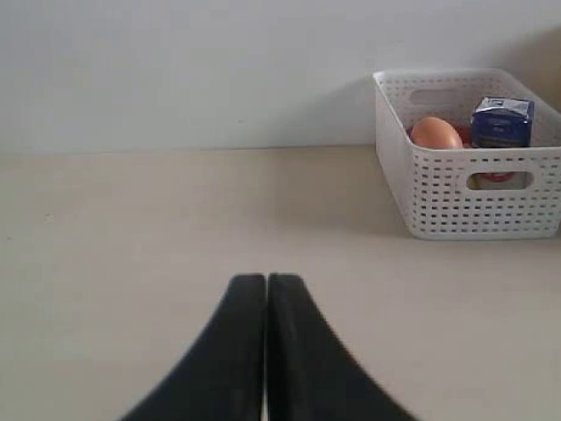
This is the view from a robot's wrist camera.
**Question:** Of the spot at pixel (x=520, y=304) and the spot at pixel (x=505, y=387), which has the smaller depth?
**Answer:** The spot at pixel (x=505, y=387).

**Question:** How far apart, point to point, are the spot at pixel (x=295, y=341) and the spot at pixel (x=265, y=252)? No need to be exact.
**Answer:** 420 mm.

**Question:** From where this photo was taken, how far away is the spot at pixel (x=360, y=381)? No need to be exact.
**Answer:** 82 mm.

